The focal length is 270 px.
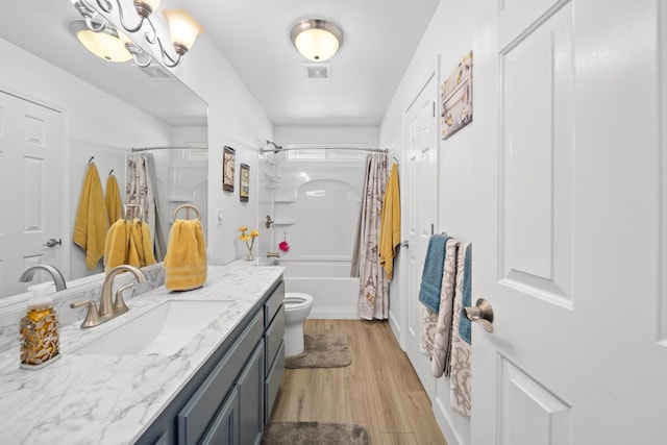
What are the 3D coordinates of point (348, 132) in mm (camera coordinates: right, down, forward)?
(217, -1289, 3844)

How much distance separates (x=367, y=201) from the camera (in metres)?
3.11

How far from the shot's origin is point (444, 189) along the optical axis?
5.01 ft

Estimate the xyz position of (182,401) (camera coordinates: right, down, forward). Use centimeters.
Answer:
(-38, 46, 68)

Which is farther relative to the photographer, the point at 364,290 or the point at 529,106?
the point at 364,290

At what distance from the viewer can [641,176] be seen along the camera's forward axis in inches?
15.1

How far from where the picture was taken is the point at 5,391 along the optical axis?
591mm

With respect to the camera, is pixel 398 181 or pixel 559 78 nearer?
pixel 559 78

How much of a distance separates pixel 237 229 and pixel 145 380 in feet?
5.97

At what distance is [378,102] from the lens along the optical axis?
118 inches

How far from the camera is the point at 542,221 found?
56 cm

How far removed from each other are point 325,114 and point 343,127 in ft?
1.74

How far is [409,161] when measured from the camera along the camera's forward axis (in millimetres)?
2248

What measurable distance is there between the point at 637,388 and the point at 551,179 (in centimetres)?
36

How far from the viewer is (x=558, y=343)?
0.52 metres

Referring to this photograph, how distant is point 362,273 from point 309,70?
212cm

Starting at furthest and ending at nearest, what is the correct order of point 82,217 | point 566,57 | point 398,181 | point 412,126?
point 398,181 > point 412,126 > point 82,217 > point 566,57

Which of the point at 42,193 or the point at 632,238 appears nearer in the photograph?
the point at 632,238

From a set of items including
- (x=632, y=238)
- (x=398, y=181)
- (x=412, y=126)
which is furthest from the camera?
(x=398, y=181)

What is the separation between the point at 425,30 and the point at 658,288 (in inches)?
80.4

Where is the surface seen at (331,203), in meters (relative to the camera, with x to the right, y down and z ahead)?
(-0.02, -0.29, 4.09)

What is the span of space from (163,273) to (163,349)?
0.50 metres

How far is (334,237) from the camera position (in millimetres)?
4062
